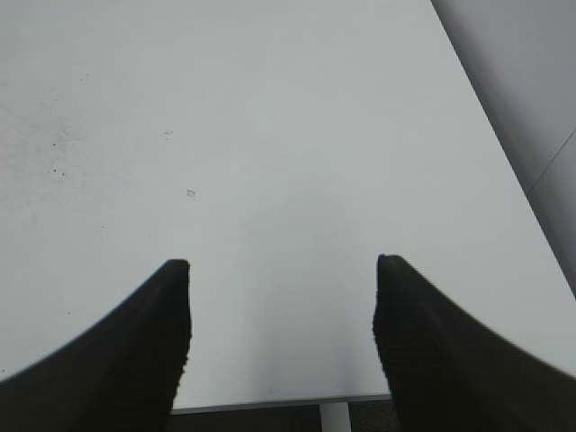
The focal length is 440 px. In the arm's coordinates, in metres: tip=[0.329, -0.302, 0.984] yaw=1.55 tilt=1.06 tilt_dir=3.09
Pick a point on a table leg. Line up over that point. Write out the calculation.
Table leg: at (335, 418)
Going straight down, the gripper lands at: (263, 430)
Error right in the picture: about 0.055 m
Error up in the picture: about 0.013 m
Picture right, in the arm's axes = (cos(yaw), sin(yaw)) = (cos(1.55), sin(1.55)) = (0.021, 1.000)
Picture up, in the arm's axes = (-sin(yaw), cos(yaw)) = (-1.000, 0.021)
Move = error right * picture right + error up * picture up = 0.055 * (0.021, 1.000) + 0.013 * (-1.000, 0.021) = (-0.012, 0.055) m
Goal = tip + move = (0.329, -0.302) + (-0.012, 0.055) = (0.317, -0.247) m
Distance to move = sqrt((-0.012)^2 + 0.055^2) = 0.056 m
Lined up already (within 0.02 m)? 0.056 >= 0.02, so no
